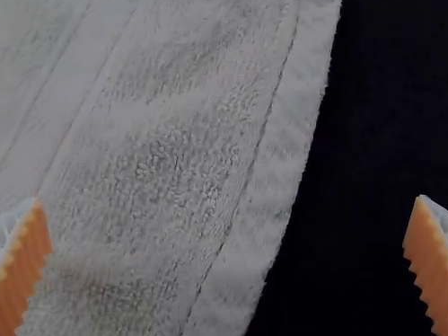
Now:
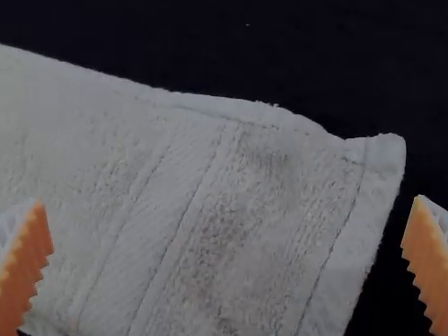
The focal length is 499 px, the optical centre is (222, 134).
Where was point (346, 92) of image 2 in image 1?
out of view
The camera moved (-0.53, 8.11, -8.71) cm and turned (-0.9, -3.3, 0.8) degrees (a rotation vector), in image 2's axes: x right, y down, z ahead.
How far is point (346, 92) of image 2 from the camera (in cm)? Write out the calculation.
In image 1: out of view, so can't triangulate
Depth by eye ≈ 19.1 cm
